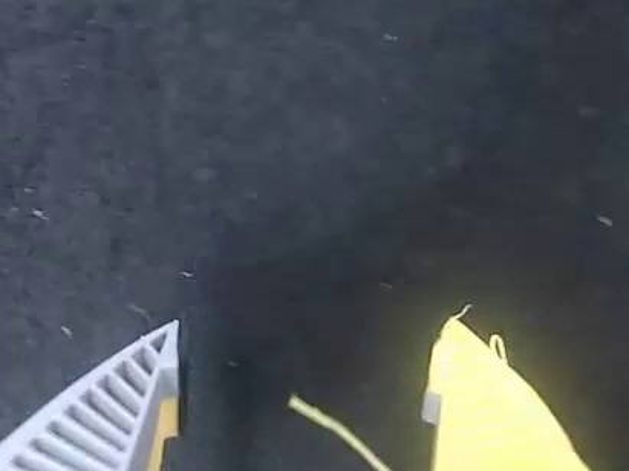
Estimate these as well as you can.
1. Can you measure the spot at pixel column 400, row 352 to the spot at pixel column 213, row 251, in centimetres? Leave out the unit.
4.3
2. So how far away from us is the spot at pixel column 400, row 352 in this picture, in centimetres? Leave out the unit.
14.2
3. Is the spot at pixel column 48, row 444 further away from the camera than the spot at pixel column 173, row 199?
nope
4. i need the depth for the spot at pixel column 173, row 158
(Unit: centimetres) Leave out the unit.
13.3
